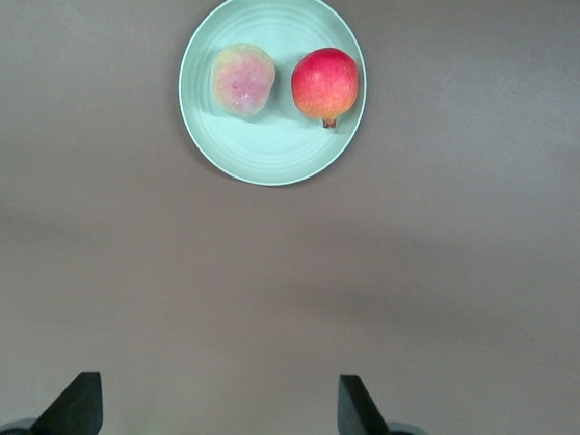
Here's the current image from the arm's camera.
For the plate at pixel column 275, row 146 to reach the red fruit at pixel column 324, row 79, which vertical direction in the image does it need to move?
Up.
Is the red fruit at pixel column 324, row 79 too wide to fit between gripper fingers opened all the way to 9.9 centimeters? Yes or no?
No.
